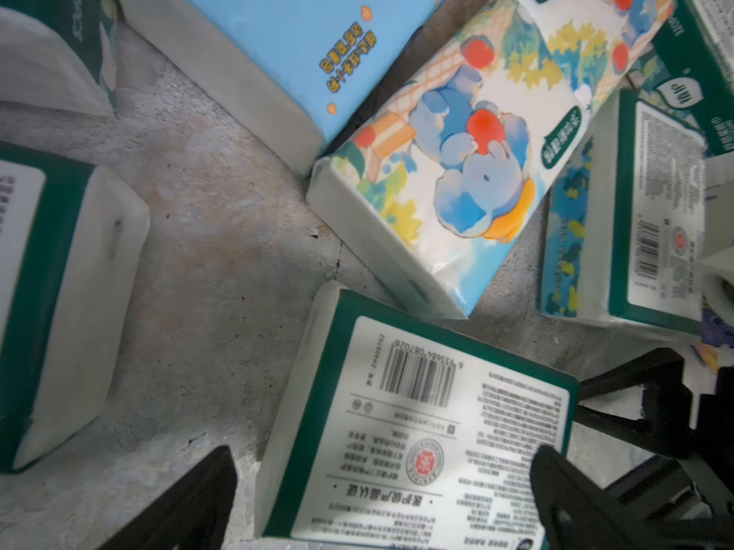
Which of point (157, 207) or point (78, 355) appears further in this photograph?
point (157, 207)

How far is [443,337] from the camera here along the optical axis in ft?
0.444

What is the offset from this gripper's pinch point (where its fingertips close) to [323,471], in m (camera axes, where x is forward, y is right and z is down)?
(0.023, -0.022, 0.018)

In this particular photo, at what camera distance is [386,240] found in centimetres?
13.8

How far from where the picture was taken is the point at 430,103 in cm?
13.8

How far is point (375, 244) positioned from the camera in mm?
149

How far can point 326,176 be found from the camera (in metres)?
0.133

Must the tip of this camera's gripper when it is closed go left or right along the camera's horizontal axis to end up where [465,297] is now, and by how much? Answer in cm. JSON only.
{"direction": "right", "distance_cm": 4.0}

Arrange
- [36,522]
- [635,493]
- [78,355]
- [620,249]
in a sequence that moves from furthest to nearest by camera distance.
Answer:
1. [635,493]
2. [620,249]
3. [36,522]
4. [78,355]

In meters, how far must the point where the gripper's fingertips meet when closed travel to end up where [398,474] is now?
0.041

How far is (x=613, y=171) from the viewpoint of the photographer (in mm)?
188

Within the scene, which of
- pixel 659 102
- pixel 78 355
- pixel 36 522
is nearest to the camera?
pixel 78 355

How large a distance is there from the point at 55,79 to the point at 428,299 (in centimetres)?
16.8

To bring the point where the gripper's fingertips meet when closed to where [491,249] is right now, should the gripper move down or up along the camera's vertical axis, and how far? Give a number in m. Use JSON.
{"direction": "up", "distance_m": 0.063}

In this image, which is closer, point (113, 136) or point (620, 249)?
point (113, 136)

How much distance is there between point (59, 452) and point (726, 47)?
0.480m

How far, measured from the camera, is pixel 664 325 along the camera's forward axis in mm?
178

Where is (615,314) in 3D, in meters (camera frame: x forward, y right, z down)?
(0.173, 0.147, 0.022)

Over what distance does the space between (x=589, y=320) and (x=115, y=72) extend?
27.6cm

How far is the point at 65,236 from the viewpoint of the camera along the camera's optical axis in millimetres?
97

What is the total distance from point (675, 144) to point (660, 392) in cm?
15.5

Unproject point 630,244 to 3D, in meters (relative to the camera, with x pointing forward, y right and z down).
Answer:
(0.177, 0.159, -0.017)

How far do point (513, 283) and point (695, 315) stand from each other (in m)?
0.113

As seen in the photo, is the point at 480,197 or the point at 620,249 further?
the point at 620,249

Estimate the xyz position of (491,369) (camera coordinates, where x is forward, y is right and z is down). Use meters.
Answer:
(0.139, 0.058, 0.041)

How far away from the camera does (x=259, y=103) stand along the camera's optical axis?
138mm

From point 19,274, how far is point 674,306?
30.5 cm
